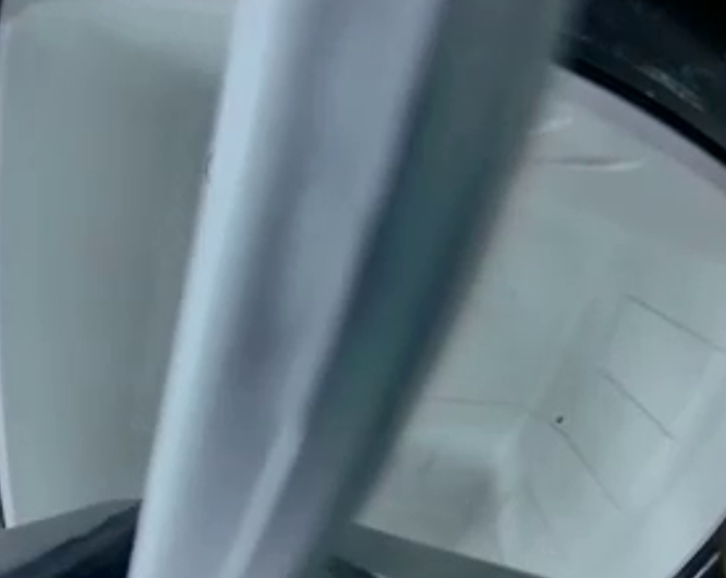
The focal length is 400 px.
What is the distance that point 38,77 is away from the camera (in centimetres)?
10.3

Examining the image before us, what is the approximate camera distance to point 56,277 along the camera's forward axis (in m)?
0.150

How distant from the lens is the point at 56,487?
0.636 feet

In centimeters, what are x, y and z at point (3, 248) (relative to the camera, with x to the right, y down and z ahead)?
(-13.8, -1.9, 11.2)

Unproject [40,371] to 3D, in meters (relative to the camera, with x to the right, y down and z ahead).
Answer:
(-0.162, 0.044, 0.155)

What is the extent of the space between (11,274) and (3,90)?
7.7 cm

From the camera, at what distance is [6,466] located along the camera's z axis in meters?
0.140

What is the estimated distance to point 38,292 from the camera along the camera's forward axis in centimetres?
13.9

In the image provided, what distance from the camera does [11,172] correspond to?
10.6 centimetres

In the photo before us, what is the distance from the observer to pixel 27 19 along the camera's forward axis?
0.090m

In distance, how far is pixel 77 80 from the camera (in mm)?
119

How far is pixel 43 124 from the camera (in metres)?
0.114

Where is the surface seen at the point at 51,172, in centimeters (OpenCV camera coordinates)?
(-12.5, -5.3, 12.7)
